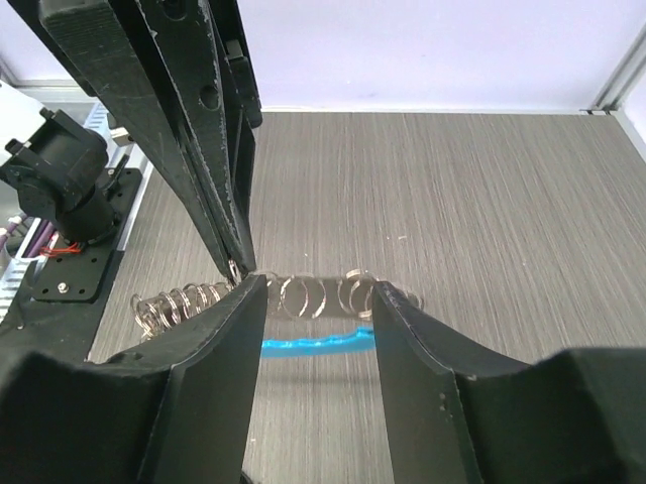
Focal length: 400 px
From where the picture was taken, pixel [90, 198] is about 42.5 centimeters away.
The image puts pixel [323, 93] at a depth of 67.0 centimeters.
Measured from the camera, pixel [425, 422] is 7.3 centimeters away.
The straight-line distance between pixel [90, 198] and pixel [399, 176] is 37.6 centimeters.
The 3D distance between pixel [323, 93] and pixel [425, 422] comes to 66.2 centimeters.
